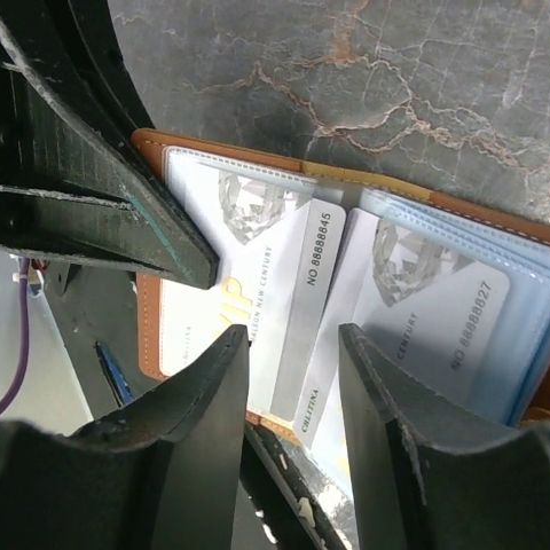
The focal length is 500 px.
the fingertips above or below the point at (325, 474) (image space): above
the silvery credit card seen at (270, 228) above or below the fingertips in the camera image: above
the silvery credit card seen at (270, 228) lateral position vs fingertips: left by 0.007 m
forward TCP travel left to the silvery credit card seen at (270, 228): 0.029 m
